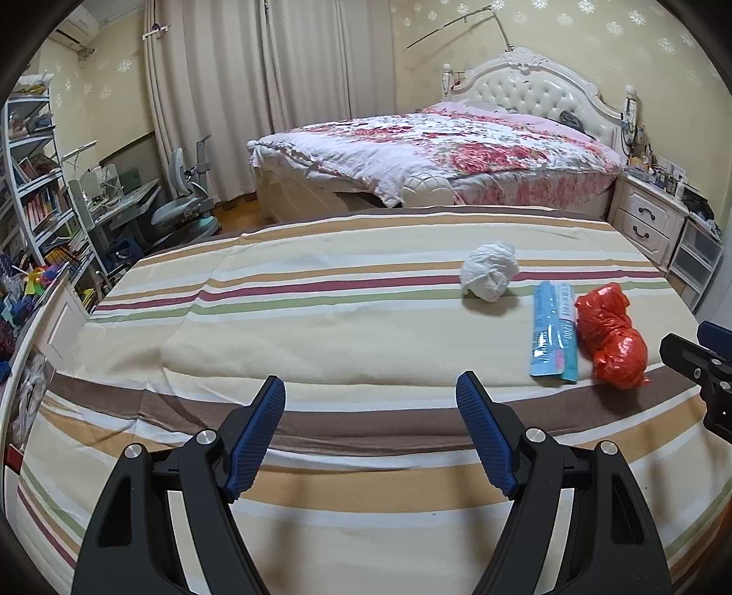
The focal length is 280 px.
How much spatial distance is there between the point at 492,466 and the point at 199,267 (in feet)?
1.129

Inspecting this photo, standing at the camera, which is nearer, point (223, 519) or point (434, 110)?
point (223, 519)

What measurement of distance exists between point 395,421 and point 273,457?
0.070 m

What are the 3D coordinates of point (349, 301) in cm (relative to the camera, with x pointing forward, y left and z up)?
(22.0, 1.6, 0.5)

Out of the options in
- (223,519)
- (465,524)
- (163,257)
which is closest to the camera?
(223,519)

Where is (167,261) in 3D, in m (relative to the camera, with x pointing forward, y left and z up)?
(0.327, 0.296, 0.068)

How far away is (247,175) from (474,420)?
280.3 cm

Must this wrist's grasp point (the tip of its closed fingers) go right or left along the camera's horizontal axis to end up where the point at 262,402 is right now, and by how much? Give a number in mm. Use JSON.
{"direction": "left", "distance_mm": 39}

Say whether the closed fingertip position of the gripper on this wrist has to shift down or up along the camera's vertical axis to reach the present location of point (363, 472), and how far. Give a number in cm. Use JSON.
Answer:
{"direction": "down", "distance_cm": 4.8}

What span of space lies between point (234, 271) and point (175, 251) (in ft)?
0.572

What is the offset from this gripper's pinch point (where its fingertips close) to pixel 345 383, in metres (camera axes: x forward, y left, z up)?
(0.035, 0.014, -0.011)

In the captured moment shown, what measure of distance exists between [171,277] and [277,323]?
20.3cm

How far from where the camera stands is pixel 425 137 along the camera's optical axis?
0.794m

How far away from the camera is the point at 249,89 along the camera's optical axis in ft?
5.735

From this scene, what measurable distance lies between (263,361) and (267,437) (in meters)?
0.097

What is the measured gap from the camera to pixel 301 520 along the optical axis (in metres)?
0.105

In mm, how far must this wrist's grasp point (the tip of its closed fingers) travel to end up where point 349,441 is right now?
39

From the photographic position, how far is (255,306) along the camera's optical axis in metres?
0.226

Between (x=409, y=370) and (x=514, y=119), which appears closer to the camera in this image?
(x=409, y=370)

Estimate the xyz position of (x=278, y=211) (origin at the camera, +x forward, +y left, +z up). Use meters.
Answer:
(1.634, 0.575, 0.606)

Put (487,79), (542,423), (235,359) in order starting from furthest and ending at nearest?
(487,79)
(235,359)
(542,423)

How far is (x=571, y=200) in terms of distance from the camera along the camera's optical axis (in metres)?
0.822

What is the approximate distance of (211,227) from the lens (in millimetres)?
1795

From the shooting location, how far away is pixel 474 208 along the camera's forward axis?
333 millimetres

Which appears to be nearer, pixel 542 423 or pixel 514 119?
pixel 542 423

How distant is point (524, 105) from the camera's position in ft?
5.089

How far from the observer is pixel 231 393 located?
0.532ft
